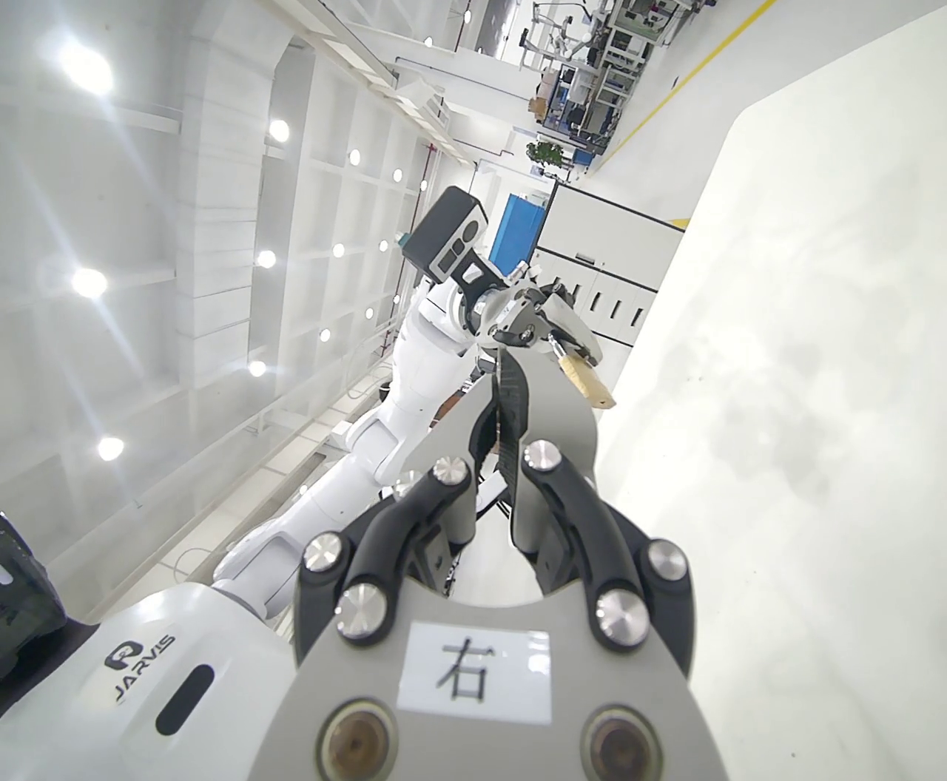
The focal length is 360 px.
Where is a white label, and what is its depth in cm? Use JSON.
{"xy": [459, 671], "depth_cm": 5.4}
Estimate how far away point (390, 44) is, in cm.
431.8
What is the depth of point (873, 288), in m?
0.227
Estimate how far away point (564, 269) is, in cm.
228.7
